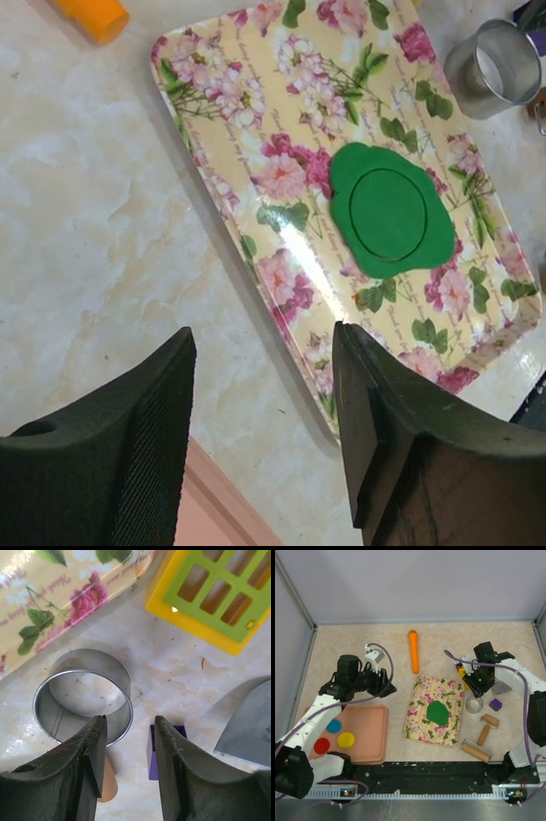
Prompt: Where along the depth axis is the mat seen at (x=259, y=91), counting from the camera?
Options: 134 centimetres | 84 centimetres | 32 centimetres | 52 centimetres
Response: 32 centimetres

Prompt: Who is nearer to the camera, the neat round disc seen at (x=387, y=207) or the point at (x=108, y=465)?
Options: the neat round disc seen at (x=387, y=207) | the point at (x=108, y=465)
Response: the point at (x=108, y=465)

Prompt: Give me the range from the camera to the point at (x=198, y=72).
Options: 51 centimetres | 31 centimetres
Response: 31 centimetres

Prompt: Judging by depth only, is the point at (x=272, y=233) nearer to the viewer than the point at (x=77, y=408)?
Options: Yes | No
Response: No

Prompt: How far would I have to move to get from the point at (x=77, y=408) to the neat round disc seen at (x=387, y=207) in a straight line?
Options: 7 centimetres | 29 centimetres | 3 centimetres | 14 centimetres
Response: 29 centimetres

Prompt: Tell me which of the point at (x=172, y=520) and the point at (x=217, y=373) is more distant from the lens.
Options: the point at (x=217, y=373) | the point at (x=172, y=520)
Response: the point at (x=217, y=373)

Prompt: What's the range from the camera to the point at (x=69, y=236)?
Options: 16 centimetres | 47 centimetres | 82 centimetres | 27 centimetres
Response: 27 centimetres

